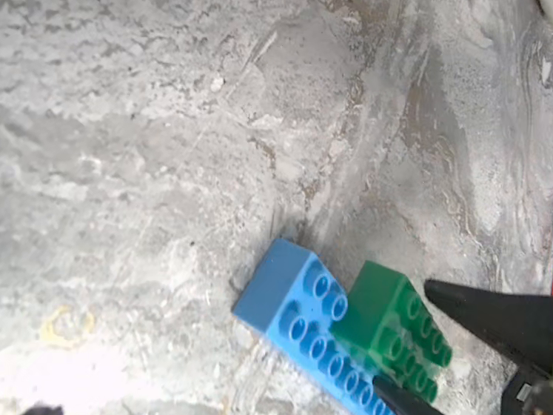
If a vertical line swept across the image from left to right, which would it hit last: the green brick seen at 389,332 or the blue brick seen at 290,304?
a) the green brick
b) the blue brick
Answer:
a) the green brick
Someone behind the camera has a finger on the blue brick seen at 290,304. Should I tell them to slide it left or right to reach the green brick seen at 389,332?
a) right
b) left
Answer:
a) right
